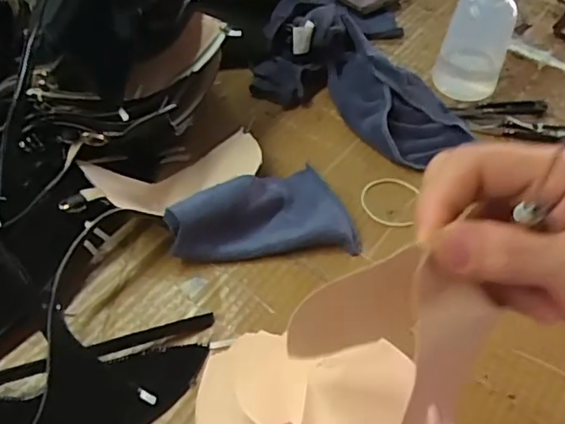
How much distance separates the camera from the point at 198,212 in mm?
428

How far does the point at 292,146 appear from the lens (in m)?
0.531

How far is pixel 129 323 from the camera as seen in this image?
40.4cm

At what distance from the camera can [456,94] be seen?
602mm

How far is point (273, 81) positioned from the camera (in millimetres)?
574

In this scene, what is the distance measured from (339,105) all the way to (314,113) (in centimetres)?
2.6

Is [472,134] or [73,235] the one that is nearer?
[73,235]

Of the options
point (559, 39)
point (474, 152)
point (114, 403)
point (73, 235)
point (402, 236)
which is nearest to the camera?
point (474, 152)

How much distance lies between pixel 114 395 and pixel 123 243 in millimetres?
129

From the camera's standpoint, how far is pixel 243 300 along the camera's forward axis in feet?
1.377

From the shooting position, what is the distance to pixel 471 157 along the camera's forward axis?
219mm

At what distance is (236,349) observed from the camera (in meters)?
0.371

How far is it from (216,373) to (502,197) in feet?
0.707

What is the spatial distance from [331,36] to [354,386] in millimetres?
393

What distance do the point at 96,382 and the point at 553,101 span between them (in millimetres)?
507

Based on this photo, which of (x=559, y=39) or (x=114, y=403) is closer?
(x=114, y=403)

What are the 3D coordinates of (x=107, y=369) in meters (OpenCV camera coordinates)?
(-0.114, 0.103, 0.371)

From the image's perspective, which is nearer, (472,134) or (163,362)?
(163,362)

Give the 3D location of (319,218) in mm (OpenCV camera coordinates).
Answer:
(30, 5, 462)

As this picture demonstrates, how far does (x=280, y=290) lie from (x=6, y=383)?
191mm

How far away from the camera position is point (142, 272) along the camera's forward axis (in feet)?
1.427

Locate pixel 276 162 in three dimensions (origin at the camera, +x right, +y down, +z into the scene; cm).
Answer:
(-0.6, -4.5, 51.2)

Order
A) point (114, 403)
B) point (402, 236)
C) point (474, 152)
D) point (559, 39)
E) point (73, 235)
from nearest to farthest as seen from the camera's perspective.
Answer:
point (474, 152), point (114, 403), point (73, 235), point (402, 236), point (559, 39)
